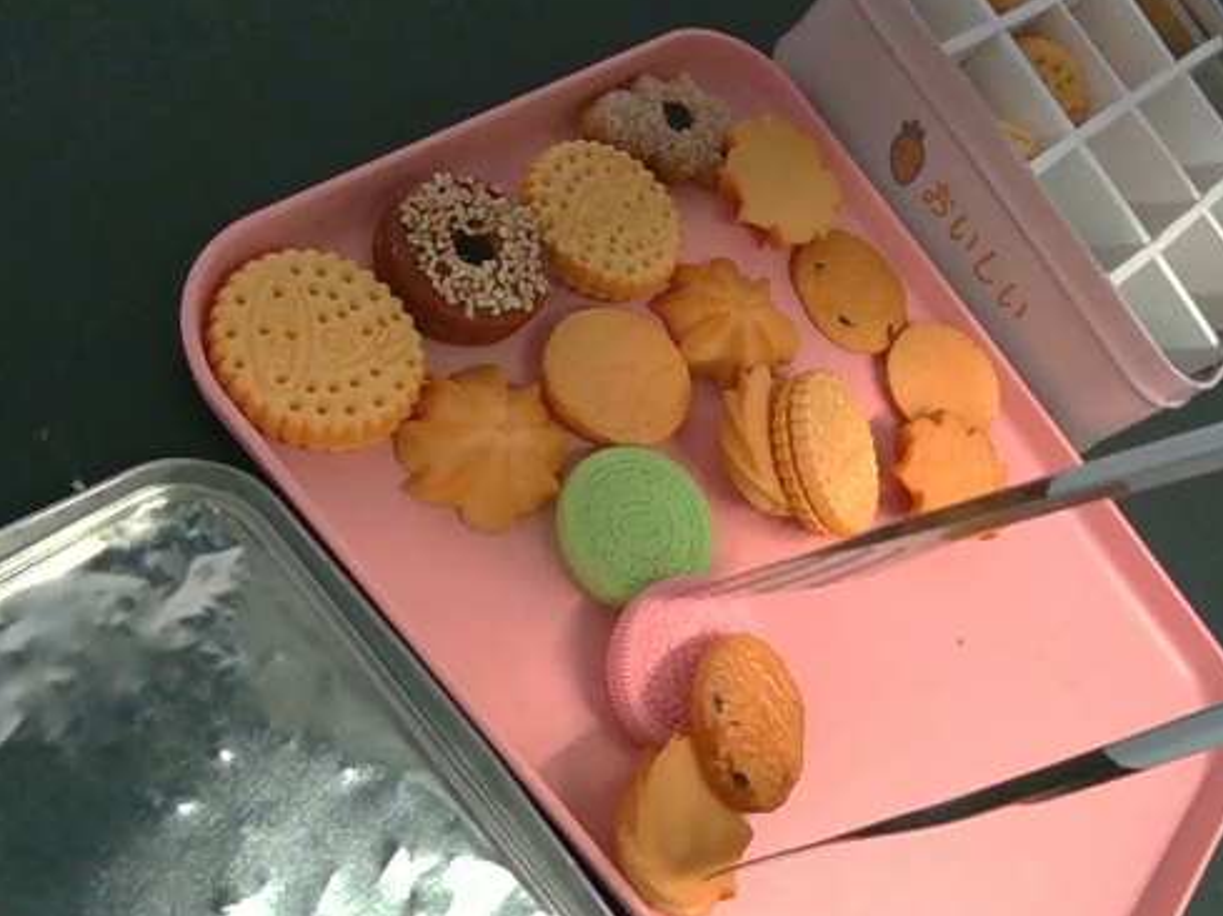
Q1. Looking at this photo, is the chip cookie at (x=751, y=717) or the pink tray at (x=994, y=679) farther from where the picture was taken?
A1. pink tray

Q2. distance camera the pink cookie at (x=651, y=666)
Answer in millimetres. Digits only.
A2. 263

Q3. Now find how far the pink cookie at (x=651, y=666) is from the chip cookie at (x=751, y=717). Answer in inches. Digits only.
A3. 1.1

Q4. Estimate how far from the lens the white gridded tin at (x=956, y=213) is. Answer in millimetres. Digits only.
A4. 350

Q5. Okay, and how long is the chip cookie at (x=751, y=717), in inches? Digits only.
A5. 1.7

